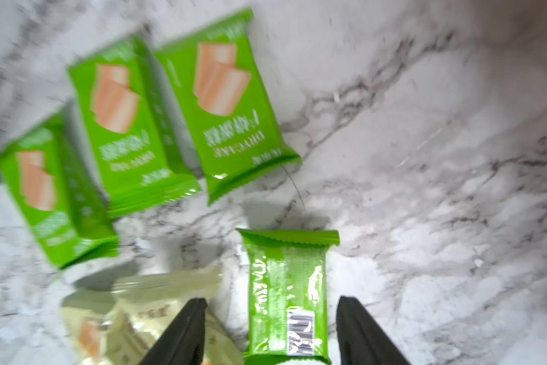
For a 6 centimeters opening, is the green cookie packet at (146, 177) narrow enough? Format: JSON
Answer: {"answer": true}
